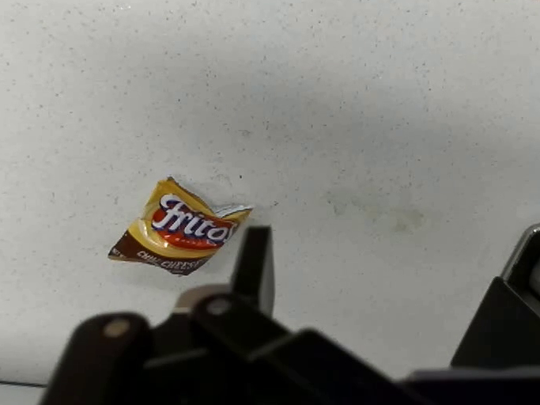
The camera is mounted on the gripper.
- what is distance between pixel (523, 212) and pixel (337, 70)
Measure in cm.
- 31.9 centimeters
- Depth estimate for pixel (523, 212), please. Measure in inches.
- 28.6 inches
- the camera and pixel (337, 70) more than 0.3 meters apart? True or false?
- true
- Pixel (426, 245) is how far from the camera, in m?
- 0.735 meters
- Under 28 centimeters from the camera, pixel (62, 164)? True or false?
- false
